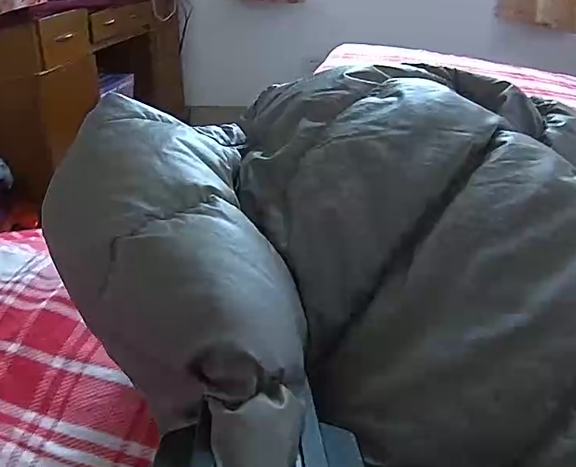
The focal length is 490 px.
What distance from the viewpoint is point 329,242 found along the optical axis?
14.2 centimetres

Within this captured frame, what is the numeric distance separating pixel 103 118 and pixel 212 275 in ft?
0.31

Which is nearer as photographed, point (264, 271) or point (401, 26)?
point (264, 271)

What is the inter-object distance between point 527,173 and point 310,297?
0.248 feet

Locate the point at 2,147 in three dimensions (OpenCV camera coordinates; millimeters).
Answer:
(-923, -298, 1379)

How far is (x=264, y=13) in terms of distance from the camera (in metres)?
2.08

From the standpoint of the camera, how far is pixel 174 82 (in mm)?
2161

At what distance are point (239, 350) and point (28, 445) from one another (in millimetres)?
179

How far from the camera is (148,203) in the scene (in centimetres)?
14.3

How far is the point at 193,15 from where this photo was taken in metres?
2.14

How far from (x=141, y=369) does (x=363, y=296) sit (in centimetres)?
6.1

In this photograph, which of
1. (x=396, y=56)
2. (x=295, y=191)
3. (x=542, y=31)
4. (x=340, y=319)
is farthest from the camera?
(x=542, y=31)

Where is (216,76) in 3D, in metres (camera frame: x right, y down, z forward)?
(-0.336, -0.773, 2.277)

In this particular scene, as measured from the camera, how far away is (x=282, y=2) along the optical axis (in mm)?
2046

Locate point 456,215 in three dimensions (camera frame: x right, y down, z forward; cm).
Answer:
(4.8, -0.5, 13.4)

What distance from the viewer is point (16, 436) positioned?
0.696ft

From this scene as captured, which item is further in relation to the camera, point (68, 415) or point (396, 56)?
point (396, 56)

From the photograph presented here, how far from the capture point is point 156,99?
2.03 metres

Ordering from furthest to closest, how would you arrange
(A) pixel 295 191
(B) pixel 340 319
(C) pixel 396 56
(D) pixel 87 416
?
(C) pixel 396 56
(D) pixel 87 416
(A) pixel 295 191
(B) pixel 340 319

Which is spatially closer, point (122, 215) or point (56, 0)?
point (122, 215)

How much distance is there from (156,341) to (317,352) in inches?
1.65

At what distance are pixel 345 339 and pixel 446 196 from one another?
53 mm

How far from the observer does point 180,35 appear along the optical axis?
214.8 cm
